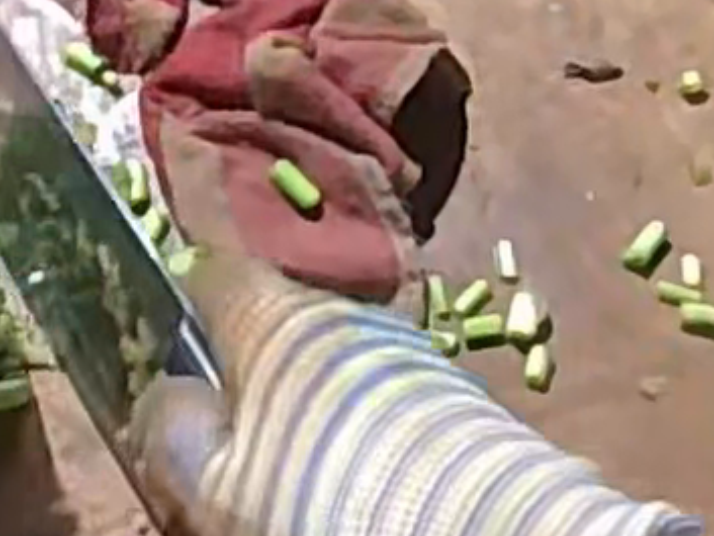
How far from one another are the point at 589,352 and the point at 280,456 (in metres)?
0.17

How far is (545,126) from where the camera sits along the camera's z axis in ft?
1.55

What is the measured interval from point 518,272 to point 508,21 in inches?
3.88

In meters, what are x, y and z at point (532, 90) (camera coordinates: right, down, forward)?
(0.061, -0.061, 0.479)

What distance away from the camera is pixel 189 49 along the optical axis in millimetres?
465

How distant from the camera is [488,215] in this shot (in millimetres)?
459

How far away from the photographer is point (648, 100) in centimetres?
47.6

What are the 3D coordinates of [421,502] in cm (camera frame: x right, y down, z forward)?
(1.3, 4.5, 27.7)

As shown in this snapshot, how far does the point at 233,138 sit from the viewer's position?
17.59 inches

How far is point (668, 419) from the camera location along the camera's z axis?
0.43 meters

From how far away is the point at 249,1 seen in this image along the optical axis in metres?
0.47

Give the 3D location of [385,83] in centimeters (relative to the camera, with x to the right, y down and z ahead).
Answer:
(0.9, -5.7, 43.3)

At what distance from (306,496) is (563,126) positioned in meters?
0.22

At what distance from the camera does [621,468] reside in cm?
42.4

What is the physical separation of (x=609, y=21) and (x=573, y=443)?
15.6 centimetres

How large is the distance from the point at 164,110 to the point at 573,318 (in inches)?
5.70

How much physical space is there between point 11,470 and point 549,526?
201mm

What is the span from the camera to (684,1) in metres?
0.49
